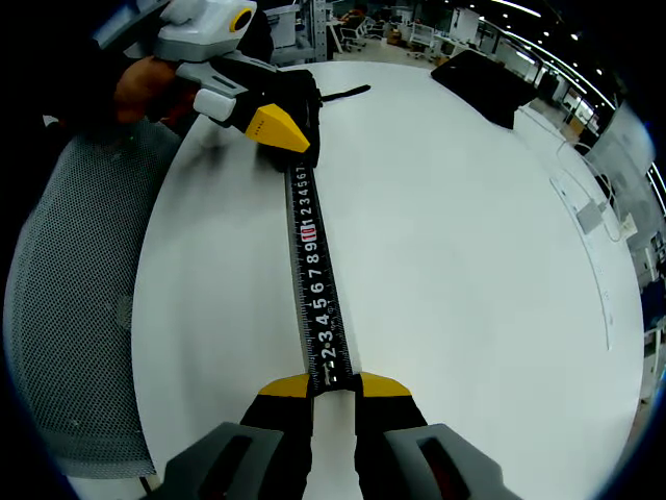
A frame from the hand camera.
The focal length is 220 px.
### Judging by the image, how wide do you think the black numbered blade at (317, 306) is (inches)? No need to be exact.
1

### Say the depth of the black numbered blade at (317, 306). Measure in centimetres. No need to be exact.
12

